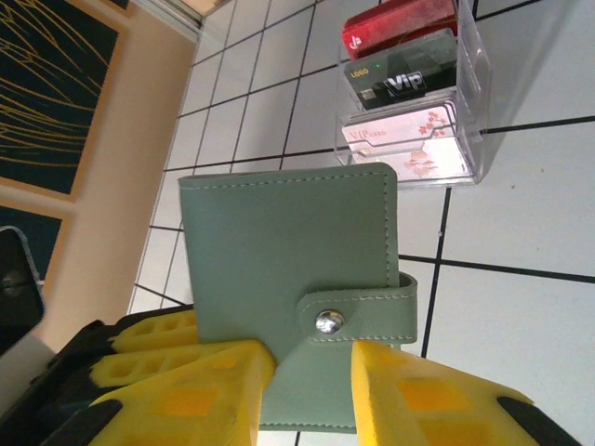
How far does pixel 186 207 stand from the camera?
12.4 centimetres

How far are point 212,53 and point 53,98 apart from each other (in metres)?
0.270

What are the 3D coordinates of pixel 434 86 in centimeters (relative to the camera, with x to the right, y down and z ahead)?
(10.0, -10.2, 26.6)

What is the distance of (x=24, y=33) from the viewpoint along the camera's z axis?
22.25 inches

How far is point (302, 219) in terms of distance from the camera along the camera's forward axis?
12.1 centimetres

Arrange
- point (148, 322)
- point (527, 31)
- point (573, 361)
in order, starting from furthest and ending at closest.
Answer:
point (527, 31) > point (573, 361) > point (148, 322)

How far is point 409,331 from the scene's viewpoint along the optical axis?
125 millimetres

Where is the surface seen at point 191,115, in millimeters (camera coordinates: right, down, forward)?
(-179, -188, 619)

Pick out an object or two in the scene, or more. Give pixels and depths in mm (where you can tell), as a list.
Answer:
- clear plastic stand (409,153)
- sage-green snap-strap card holder (280,252): 125 mm

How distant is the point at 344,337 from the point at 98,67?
2.303 ft

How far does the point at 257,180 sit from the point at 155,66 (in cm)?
70.6

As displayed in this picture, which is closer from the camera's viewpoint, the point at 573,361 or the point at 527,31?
the point at 573,361

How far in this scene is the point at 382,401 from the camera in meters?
0.062

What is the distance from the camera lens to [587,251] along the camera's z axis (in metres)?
0.213

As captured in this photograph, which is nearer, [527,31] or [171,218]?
[527,31]

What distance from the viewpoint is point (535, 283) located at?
226 mm

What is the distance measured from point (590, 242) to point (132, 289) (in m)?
0.619

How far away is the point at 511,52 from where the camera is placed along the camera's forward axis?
10.63 inches
